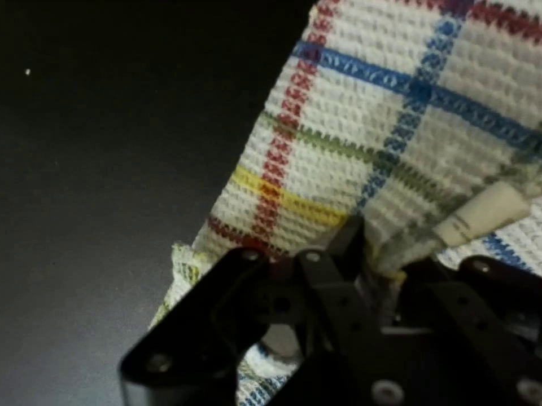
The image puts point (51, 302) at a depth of 29.0 cm.
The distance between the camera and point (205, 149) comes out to 22.1 cm.
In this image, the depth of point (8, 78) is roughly 26.6 cm.
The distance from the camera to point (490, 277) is 11.3 cm.
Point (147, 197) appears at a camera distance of 24.2 cm.
